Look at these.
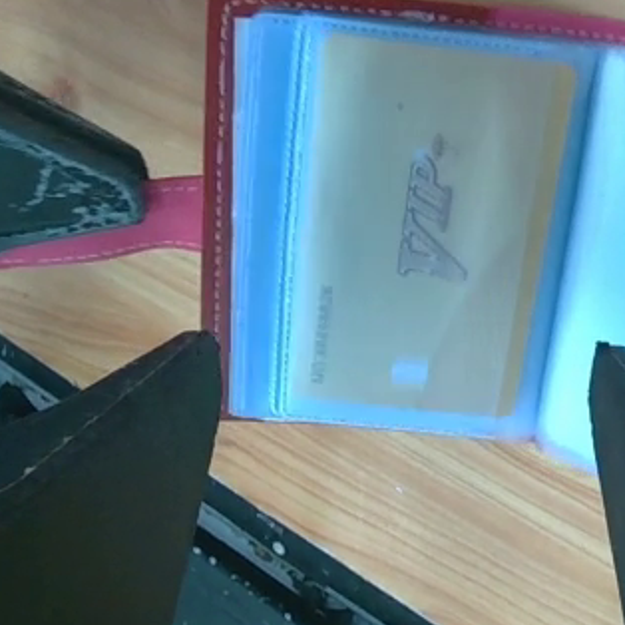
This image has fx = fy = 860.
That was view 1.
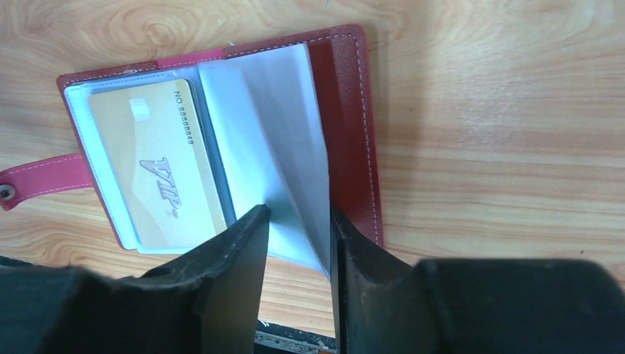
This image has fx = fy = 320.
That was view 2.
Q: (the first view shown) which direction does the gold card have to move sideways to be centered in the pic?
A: Left.
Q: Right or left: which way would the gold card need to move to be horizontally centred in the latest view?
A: Right.
